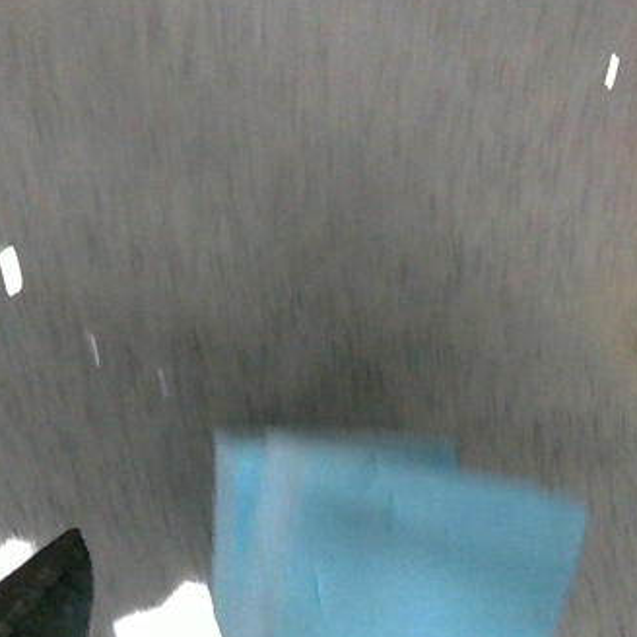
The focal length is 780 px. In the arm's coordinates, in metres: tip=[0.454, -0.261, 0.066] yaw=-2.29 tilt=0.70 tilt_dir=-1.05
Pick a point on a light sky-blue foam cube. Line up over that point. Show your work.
Light sky-blue foam cube: pixel (399, 595)
Spot straight below the gripper: (341, 553)
Error right in the image ≈ 0.010 m
Error up in the image ≈ -0.007 m
Image right, in the arm's axes = (cos(yaw), sin(yaw)) = (cos(-2.29), sin(-2.29)) = (-0.659, -0.752)
Image up, in the arm's axes = (-sin(yaw), cos(yaw)) = (0.752, -0.659)
Move = error right × image right + error up × image up = 0.010 × (-0.659, -0.752) + (-0.007) × (0.752, -0.659) = (-0.012, -0.003) m
New position = tip + move = (0.454, -0.261) + (-0.012, -0.003) = (0.442, -0.264) m
Length of the move = √((-0.012)² + (-0.003)²) = 0.012 m
Lined up already (within 0.02 m)? 0.012 < 0.02, so yes
